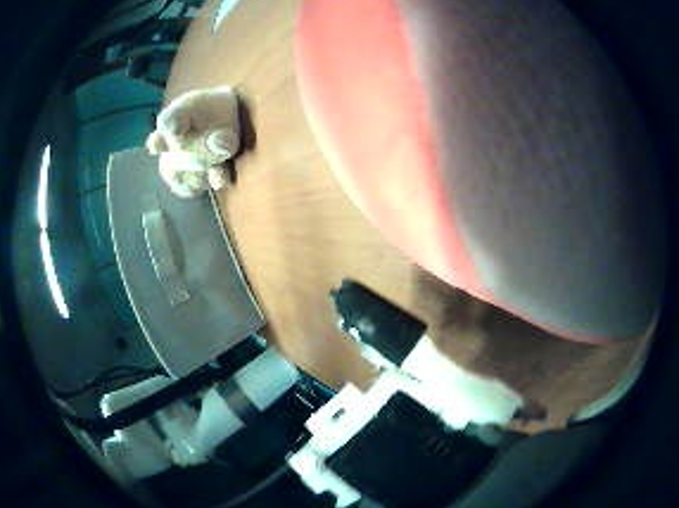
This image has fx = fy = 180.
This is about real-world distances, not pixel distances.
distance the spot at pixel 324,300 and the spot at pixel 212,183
170 mm

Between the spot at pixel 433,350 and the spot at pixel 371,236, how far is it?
85 mm

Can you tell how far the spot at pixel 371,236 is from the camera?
99 mm

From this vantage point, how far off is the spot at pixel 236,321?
222 mm

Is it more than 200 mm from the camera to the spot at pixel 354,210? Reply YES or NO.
NO

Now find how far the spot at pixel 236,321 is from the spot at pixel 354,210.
232 mm

